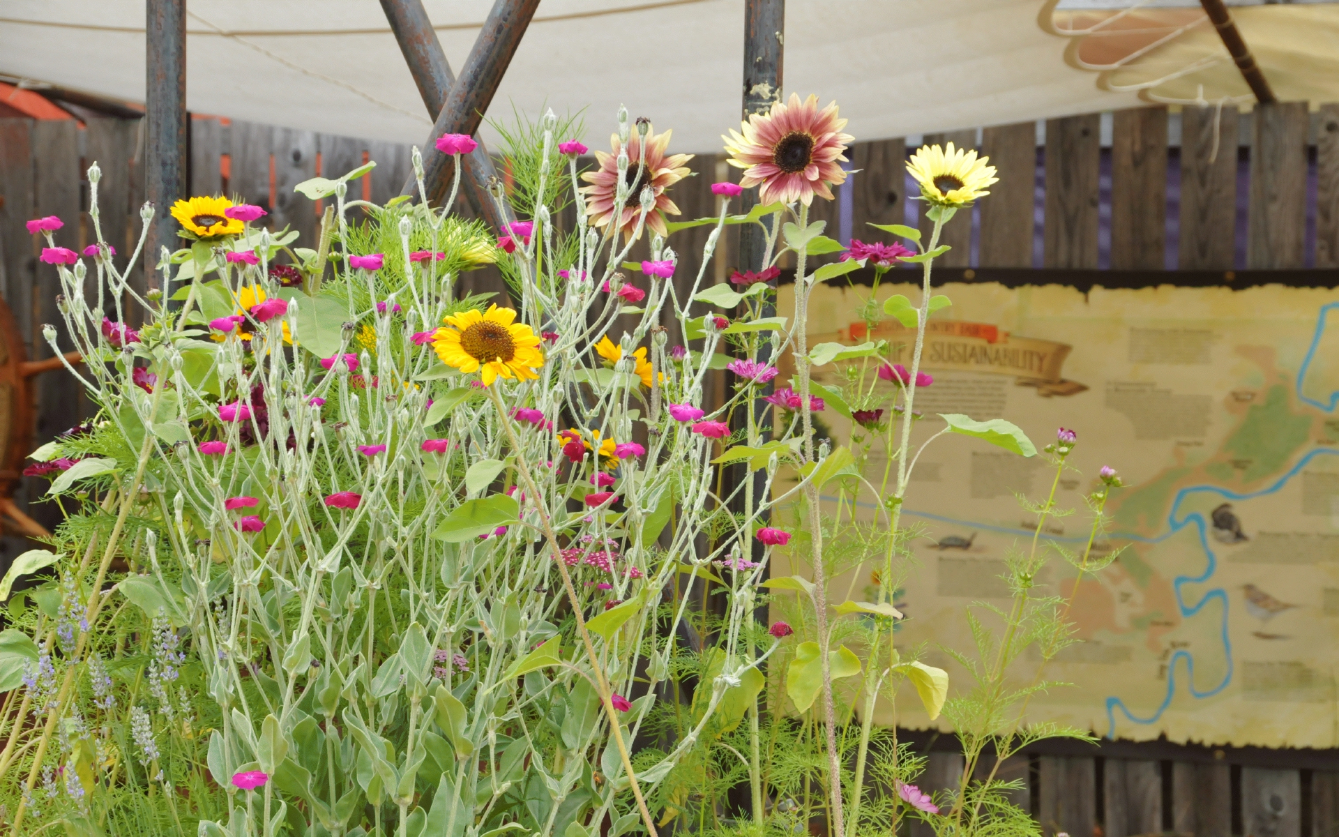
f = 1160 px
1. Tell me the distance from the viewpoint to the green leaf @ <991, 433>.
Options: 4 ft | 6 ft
4 ft
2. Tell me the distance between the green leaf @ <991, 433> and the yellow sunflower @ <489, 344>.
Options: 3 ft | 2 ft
2 ft
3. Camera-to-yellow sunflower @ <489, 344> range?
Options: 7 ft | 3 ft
3 ft
